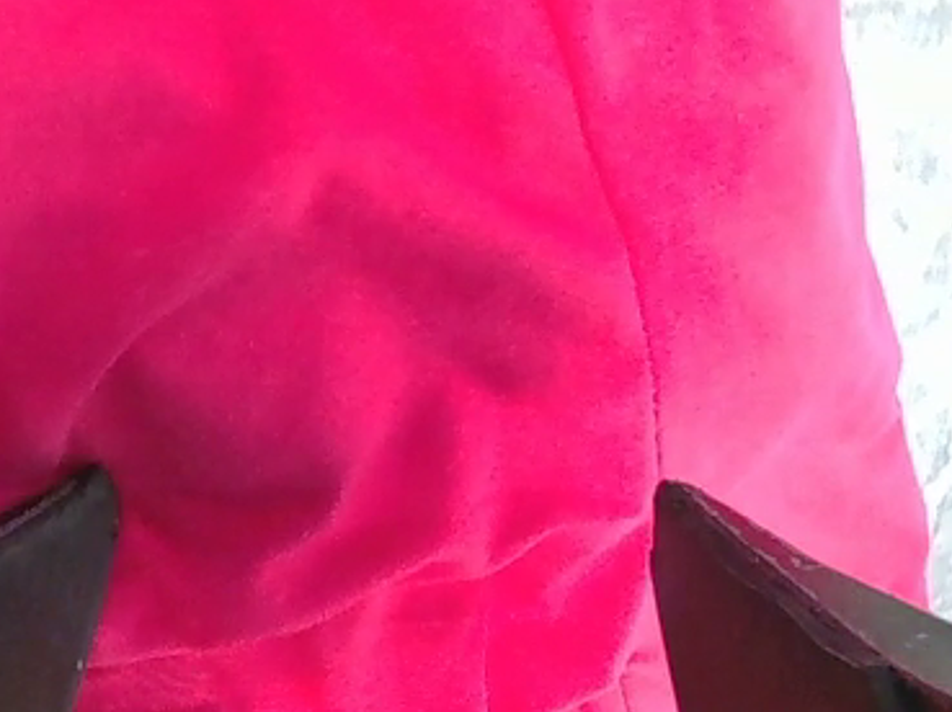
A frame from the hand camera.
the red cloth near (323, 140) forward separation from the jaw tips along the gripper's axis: 3cm
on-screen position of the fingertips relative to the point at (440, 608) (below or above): above
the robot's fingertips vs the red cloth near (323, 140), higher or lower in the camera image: lower
